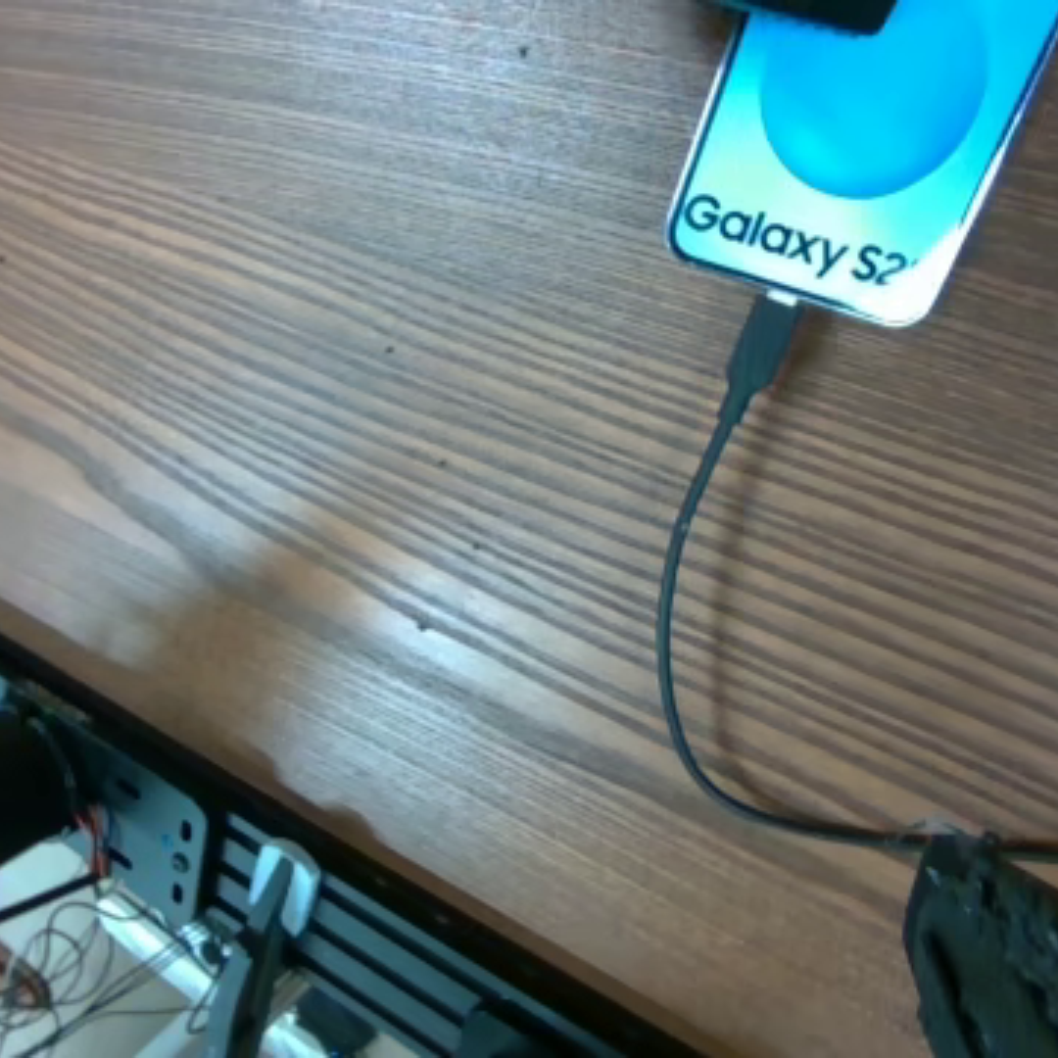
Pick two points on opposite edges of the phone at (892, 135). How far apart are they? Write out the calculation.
Real size ≈ 7.2 cm
Edge pixels: (722, 74), (995, 173)
Apparent size = √((995 − 722)² + (173 − 74)²) = 290 px
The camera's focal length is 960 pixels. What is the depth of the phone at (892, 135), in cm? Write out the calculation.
Depth = focal length × real size / apparent size = 960 × 7.2 / 290 = 23.8 cm
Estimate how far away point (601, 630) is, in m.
0.314
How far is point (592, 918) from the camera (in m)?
0.342
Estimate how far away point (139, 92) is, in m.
0.354
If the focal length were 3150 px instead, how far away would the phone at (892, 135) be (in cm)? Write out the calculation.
Depth = focal length × real size / apparent size = 3150 × 7.2 / 290 = 78.2 cm
